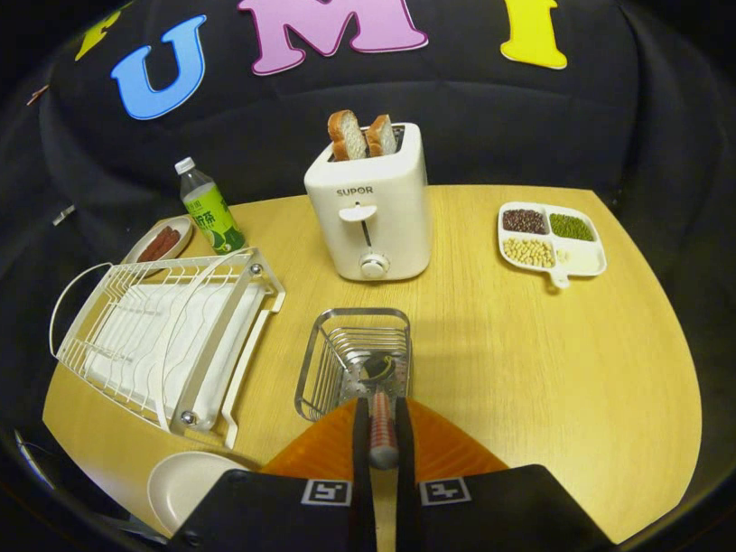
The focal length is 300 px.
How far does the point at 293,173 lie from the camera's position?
637 millimetres

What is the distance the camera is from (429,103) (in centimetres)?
48.7

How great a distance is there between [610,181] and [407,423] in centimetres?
87.0

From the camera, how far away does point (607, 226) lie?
0.373 metres

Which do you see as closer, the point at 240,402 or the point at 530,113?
the point at 240,402

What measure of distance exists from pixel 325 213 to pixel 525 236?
266 millimetres

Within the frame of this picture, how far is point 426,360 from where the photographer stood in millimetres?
281

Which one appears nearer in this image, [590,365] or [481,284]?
[590,365]

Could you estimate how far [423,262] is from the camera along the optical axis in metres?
0.354

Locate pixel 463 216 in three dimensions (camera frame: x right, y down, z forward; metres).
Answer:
(0.151, -0.110, 0.446)

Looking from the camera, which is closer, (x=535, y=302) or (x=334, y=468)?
(x=334, y=468)

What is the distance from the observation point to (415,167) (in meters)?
0.275

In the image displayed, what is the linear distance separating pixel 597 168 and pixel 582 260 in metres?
0.480

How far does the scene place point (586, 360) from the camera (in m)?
0.235

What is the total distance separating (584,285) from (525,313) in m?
0.105

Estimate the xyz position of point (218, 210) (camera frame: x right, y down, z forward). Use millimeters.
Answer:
(-240, -119, 420)

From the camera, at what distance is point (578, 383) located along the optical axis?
8.69 inches

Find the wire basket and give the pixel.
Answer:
[353,359]
